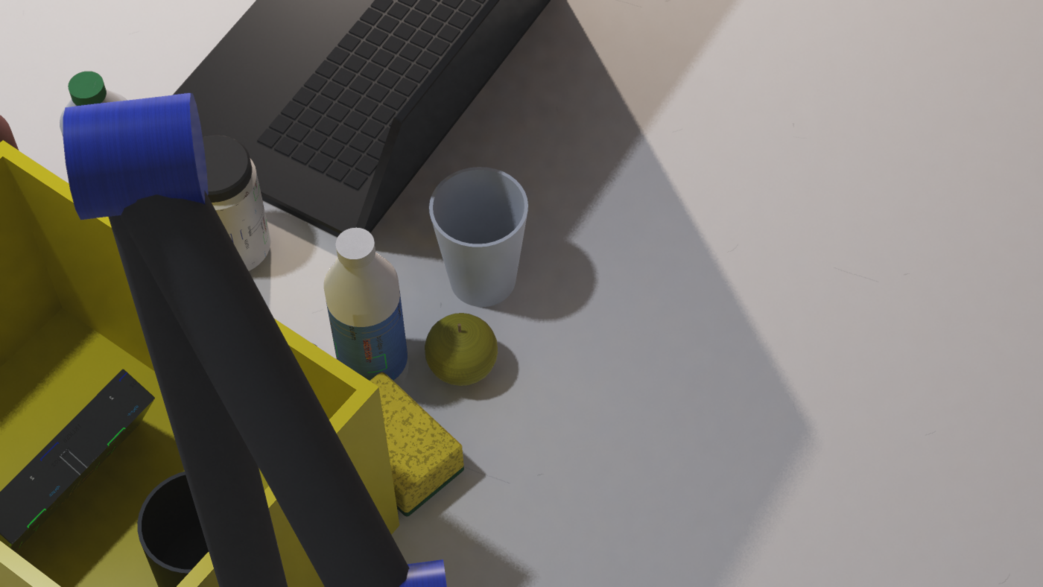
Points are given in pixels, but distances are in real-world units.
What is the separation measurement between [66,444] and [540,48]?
2.013 ft

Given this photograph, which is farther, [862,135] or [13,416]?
[862,135]

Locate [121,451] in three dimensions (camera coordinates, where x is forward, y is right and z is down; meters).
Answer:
(1.611, -0.333, 0.131)

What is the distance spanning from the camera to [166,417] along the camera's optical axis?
162.8 cm

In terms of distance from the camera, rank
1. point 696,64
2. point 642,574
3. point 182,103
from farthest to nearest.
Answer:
1. point 696,64
2. point 642,574
3. point 182,103

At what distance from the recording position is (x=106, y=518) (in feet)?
5.173

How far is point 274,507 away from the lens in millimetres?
1345

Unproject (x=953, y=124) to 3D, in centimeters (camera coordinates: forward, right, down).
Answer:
(179.1, 40.0, -15.7)

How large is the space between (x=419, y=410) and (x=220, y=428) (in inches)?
21.33

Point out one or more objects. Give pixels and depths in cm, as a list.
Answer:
- bottle [366,308]: 153.1 cm
- laptop [348,94]: 180.5 cm

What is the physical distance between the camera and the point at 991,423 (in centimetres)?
161.6

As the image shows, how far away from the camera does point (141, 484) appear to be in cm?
159.3

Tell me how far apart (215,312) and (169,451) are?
0.738 metres

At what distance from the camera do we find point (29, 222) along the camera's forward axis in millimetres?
1583

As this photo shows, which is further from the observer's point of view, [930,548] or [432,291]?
[432,291]

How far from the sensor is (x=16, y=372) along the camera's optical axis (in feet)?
5.429

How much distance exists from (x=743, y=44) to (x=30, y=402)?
0.739 metres

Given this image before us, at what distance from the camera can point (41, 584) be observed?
4.290 feet
